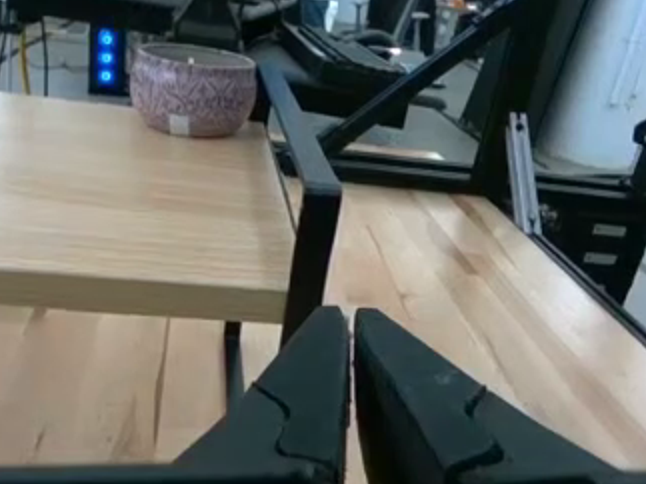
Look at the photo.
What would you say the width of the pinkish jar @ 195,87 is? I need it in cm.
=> ~6.0 cm
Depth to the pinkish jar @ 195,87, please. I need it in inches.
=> ~11.9 in
